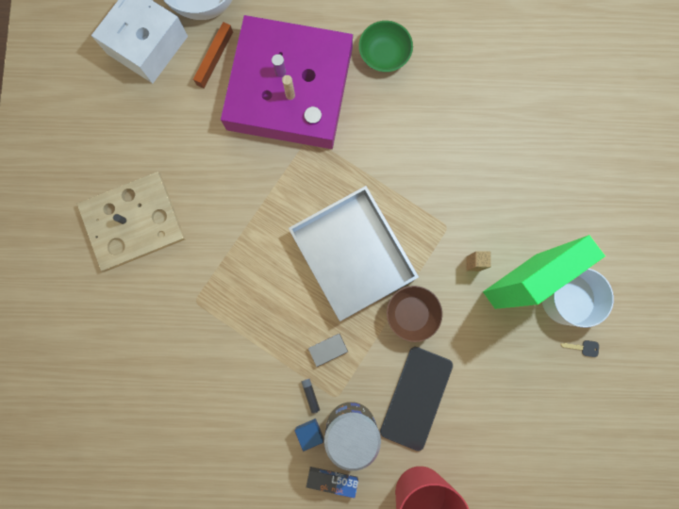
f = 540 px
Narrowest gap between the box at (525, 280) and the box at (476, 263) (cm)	3 centimeters
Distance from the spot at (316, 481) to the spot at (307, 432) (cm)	7 centimeters
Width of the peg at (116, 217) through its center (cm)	1 centimeter
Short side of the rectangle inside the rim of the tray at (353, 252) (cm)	13 centimeters
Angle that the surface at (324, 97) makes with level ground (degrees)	0°
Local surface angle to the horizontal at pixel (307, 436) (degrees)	0°
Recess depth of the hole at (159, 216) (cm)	1 centimeter
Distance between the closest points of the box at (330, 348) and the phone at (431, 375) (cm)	9 centimeters
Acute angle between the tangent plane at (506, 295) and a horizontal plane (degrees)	90°
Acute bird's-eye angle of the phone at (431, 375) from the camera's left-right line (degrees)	68°
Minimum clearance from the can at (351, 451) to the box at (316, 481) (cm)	3 centimeters
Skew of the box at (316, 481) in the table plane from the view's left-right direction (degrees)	12°
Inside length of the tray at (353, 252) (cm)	15 centimeters
